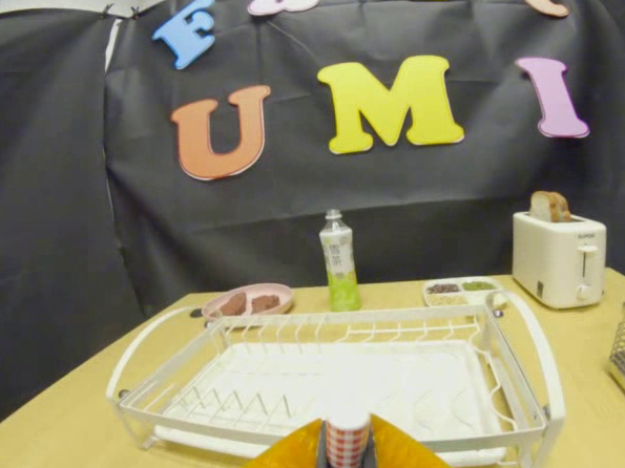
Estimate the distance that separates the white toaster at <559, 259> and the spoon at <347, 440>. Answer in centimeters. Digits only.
54.7
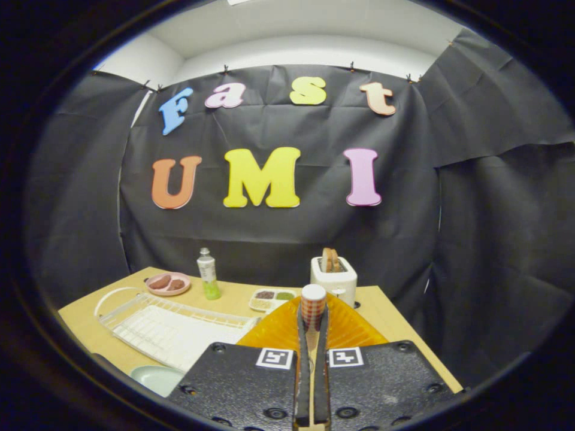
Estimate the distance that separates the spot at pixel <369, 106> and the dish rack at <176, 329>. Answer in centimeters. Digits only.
131.6
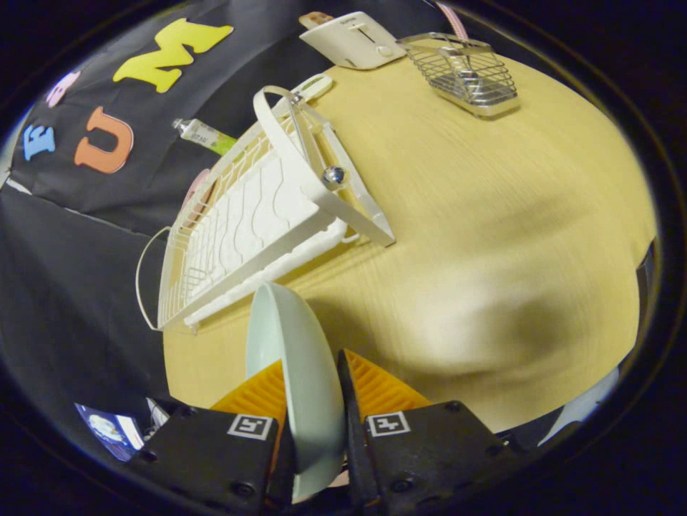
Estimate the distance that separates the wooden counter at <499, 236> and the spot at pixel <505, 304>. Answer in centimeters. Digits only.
5.9
